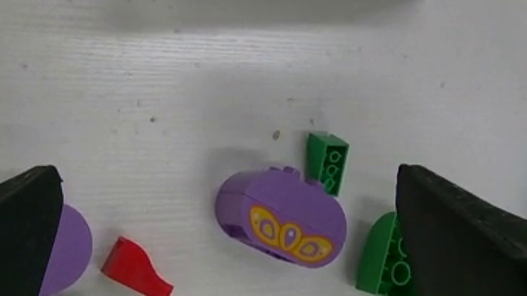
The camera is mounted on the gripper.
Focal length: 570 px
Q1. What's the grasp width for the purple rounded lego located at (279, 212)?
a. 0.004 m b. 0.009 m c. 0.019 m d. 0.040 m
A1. d. 0.040 m

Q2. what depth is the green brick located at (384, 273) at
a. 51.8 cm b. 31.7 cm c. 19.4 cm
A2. b. 31.7 cm

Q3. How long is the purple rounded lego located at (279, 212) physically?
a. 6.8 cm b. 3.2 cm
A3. a. 6.8 cm

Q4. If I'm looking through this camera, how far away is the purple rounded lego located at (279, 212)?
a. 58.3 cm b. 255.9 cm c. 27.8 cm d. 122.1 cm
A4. c. 27.8 cm

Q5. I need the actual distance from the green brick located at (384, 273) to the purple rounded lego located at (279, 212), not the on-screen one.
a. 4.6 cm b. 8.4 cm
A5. b. 8.4 cm

